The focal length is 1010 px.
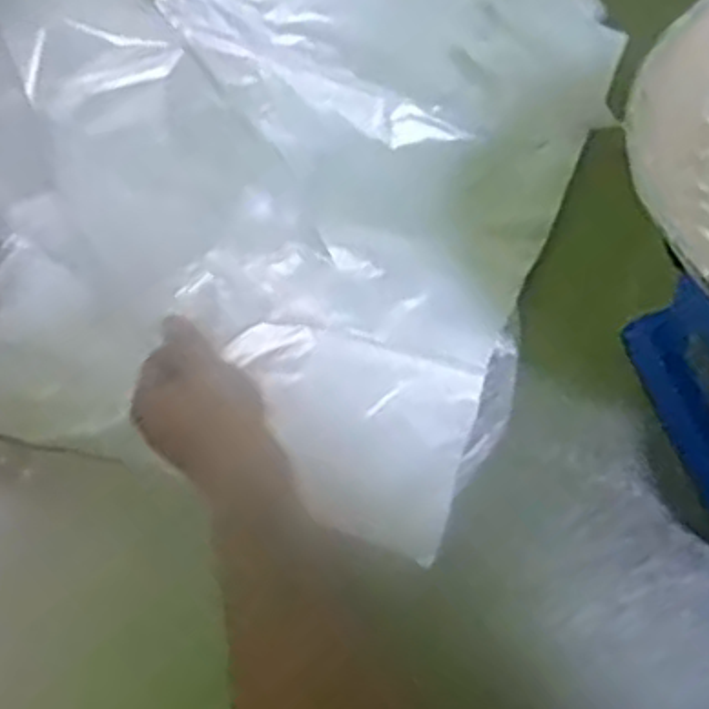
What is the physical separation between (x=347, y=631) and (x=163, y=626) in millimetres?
256

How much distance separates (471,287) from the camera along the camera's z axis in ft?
2.710

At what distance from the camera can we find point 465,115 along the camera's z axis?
0.892 meters

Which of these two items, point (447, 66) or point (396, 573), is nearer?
point (396, 573)

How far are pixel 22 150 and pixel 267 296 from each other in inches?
10.50

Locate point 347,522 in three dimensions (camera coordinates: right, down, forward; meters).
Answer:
(-0.003, 0.123, 0.751)

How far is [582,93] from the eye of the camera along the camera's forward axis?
85.7cm

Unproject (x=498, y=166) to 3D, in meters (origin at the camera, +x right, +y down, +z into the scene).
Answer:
(0.127, -0.164, 0.872)

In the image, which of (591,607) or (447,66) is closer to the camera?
(591,607)

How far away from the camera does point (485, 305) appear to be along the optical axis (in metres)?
0.817

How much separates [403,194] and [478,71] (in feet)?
0.440

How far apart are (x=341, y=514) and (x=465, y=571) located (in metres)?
0.100

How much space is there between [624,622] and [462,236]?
13.36 inches

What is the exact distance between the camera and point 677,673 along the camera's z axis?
0.697 meters

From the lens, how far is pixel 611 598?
72.5 cm

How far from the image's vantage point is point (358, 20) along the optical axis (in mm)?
915

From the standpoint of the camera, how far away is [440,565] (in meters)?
0.742

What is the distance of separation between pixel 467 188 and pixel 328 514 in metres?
0.311

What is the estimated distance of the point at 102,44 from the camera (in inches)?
32.64

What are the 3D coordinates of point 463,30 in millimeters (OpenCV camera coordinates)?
(101, -295, 910)
